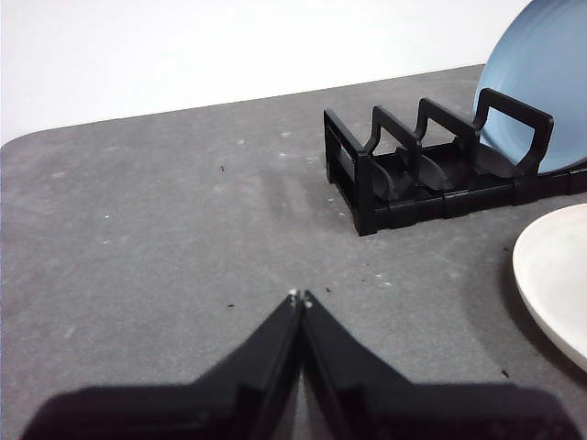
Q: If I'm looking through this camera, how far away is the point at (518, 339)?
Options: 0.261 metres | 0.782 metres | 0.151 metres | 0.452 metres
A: 0.261 metres
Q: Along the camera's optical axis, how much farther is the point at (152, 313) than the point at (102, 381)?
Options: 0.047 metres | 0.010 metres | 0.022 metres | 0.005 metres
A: 0.047 metres
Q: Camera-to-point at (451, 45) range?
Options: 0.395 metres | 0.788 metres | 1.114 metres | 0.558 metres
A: 0.788 metres
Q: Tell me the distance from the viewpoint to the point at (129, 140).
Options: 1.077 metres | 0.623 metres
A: 0.623 metres
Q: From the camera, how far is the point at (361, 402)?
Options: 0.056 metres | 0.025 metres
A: 0.056 metres
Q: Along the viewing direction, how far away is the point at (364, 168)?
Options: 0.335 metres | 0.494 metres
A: 0.335 metres
